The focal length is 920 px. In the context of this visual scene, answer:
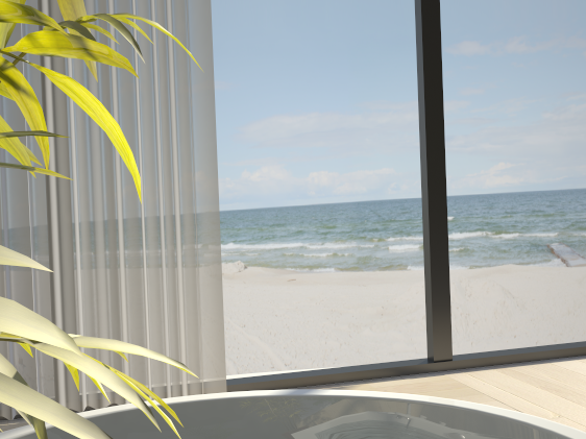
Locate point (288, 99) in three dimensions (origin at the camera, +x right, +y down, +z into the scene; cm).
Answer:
(-7, -179, 1369)

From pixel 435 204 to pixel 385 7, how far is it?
1089 cm

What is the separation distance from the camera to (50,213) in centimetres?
286

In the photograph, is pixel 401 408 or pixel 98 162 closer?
pixel 401 408

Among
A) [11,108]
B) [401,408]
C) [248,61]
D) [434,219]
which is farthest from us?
[248,61]

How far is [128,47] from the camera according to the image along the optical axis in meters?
2.91

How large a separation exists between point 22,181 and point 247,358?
36.7 feet

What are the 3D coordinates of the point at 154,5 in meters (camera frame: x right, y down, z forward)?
(-0.45, -0.69, 2.97)

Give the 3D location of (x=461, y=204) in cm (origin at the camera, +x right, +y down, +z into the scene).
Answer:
(255, -22, 1399)

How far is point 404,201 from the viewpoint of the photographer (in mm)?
13952

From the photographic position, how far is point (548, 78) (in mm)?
13854

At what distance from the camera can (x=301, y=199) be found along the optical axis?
13.8 m

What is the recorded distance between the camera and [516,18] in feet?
45.3

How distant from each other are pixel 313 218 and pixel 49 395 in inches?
433

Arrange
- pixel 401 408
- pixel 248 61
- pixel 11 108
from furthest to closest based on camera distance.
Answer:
1. pixel 248 61
2. pixel 11 108
3. pixel 401 408

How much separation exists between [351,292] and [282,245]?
50.4 inches

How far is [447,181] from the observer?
45.8 feet

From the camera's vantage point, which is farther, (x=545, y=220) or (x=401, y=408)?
(x=545, y=220)

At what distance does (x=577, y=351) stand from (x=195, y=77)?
1791mm

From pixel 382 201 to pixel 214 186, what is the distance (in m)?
11.0

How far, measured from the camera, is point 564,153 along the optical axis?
13.9 m

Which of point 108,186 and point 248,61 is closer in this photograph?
point 108,186

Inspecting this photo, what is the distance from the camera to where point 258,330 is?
13.8 m
